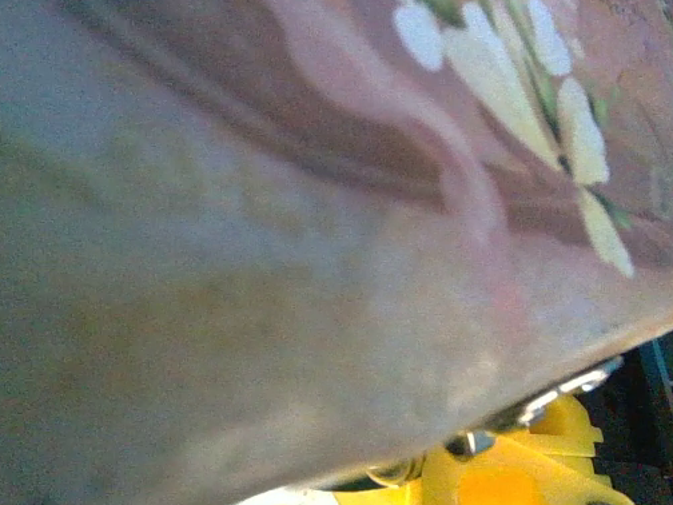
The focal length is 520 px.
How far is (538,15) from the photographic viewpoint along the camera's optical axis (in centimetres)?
9.2

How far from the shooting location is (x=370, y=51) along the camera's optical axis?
0.207 feet

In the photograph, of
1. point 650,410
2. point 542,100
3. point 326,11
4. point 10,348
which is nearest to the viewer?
point 10,348

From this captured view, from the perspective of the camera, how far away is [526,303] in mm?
69

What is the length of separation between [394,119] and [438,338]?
0.026 meters

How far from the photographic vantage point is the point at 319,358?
52 millimetres

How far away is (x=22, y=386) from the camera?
0.039m

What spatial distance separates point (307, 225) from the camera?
5.4cm

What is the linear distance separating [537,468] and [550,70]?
2.56 inches

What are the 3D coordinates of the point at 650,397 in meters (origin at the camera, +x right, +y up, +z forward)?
(0.085, -0.039, 0.139)

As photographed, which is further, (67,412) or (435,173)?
(435,173)

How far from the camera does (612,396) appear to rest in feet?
0.449

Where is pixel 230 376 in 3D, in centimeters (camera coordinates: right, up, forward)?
(-0.9, -1.1, 4.6)

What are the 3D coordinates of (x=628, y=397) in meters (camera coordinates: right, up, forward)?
(0.078, -0.039, 0.138)

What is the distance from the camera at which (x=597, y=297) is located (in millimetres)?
78

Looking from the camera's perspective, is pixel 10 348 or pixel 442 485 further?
pixel 442 485

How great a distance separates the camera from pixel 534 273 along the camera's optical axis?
7.1 centimetres

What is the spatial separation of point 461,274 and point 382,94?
0.024 meters

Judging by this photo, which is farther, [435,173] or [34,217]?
[435,173]

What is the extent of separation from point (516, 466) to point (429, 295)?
29 mm

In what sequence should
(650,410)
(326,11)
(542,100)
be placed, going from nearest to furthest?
(326,11)
(542,100)
(650,410)

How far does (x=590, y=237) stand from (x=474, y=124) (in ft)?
0.089

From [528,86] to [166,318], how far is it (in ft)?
0.225
